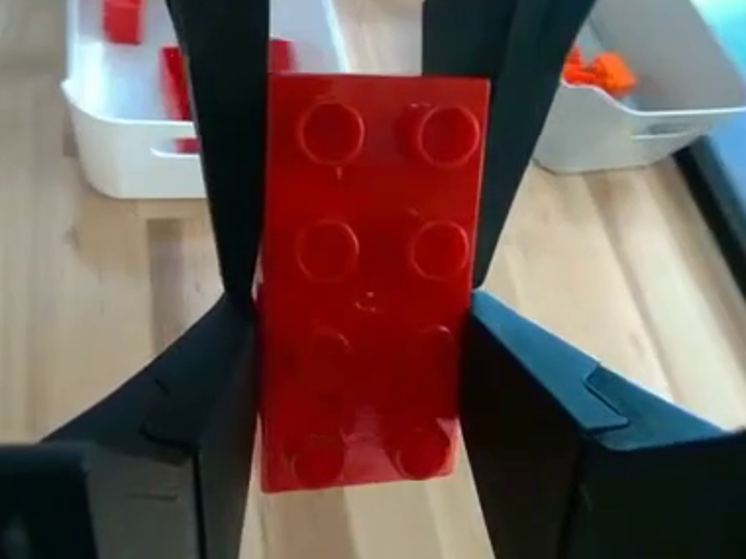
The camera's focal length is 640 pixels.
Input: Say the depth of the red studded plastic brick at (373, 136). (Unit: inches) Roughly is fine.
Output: 3 inches
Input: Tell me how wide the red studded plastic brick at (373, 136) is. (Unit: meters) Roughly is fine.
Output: 0.03 meters
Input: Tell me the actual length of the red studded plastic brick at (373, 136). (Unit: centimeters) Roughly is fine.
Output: 6 centimeters
